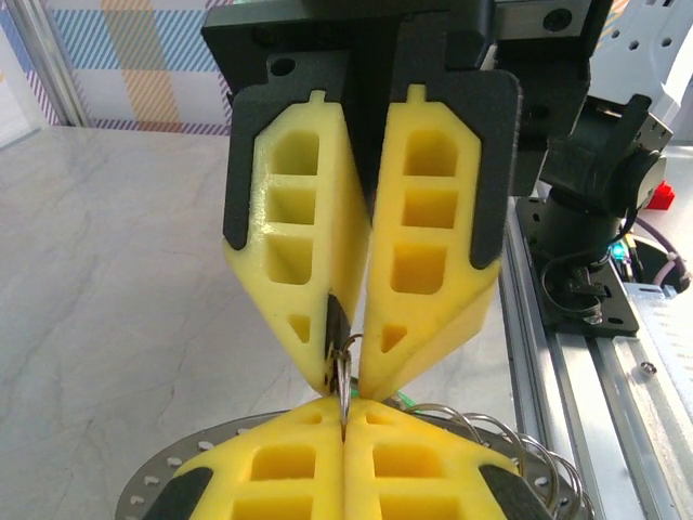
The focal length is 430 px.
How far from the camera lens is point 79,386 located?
12.02 inches

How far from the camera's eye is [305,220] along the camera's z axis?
0.097 m

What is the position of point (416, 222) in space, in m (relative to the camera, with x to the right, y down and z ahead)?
(0.016, -0.008, 0.091)

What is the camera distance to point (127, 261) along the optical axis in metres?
0.419

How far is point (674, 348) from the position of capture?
321 millimetres

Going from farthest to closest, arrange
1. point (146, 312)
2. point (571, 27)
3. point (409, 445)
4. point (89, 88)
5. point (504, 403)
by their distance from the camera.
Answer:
point (89, 88) > point (146, 312) > point (504, 403) > point (571, 27) > point (409, 445)

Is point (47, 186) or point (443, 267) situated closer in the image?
point (443, 267)

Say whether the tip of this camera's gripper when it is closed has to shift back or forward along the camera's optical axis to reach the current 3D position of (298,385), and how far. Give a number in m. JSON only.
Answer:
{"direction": "forward", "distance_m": 0.211}

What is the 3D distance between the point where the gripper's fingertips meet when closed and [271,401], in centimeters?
21.5

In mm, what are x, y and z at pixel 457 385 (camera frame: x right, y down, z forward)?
(83, 88, 301)

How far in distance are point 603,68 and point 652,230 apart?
200mm

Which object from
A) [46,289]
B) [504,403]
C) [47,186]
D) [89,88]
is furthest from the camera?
[89,88]

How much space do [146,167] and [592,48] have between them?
1.924 feet

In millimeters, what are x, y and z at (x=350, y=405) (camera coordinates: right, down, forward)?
(2, 29, 84)

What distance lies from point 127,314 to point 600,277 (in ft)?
1.352

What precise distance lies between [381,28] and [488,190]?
4.6 centimetres

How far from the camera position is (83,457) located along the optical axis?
0.264 metres

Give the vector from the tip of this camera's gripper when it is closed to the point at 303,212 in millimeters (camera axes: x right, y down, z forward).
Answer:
(-9, -46, 3)

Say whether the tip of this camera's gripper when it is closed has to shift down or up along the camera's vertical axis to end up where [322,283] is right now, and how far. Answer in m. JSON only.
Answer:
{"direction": "up", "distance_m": 0.031}

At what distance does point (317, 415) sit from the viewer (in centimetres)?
8.2

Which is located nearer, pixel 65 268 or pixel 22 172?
pixel 65 268

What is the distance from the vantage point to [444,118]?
8.5 cm

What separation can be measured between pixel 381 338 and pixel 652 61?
1.030 ft

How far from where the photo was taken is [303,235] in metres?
0.090

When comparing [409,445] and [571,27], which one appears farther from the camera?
[571,27]

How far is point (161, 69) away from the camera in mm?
704

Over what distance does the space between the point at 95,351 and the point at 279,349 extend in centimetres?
14.5
